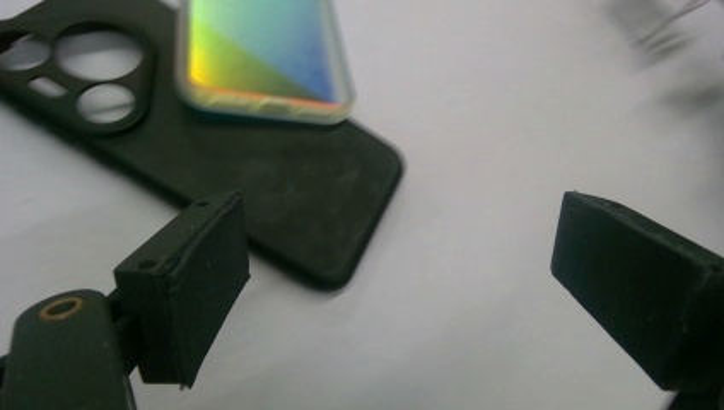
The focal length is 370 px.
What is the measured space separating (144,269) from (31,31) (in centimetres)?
14.2

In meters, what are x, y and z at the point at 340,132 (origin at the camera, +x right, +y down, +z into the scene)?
(-0.010, -0.033, 0.169)

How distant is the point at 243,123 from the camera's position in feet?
0.510

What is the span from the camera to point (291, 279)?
5.82 inches

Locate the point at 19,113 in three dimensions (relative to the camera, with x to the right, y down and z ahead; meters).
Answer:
(-0.128, -0.034, 0.137)

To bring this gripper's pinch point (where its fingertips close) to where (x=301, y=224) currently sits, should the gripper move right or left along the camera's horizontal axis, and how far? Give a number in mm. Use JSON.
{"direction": "left", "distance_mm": 34}

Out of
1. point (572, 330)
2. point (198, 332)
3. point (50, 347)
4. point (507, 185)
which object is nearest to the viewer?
point (50, 347)

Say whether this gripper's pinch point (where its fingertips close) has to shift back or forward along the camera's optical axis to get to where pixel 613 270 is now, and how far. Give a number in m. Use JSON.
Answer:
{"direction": "back", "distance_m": 0.034}

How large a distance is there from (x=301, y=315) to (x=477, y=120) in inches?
5.89

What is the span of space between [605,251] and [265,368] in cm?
11.3

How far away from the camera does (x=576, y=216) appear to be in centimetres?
8.8

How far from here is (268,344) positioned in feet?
0.447

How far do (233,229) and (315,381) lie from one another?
0.078 metres

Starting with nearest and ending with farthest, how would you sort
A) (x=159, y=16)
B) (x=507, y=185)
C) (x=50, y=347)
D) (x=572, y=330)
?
(x=50, y=347) < (x=159, y=16) < (x=572, y=330) < (x=507, y=185)

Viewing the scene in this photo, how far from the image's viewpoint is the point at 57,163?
13.5cm

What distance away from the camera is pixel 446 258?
0.175 meters

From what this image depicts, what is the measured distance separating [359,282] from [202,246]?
0.092 m

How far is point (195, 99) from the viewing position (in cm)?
14.6

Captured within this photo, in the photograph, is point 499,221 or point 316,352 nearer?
point 316,352

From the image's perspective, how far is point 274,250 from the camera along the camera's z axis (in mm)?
141

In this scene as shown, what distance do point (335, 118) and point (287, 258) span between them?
0.067 meters

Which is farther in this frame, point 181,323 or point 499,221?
point 499,221

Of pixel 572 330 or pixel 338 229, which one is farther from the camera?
pixel 572 330

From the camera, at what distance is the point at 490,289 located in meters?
0.177

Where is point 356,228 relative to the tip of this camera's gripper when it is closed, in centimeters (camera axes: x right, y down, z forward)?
(-1.2, 0.8, 4.3)

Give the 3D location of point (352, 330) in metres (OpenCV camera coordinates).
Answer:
(-0.004, 0.050, 0.148)

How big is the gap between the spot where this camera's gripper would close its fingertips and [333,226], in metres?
0.046
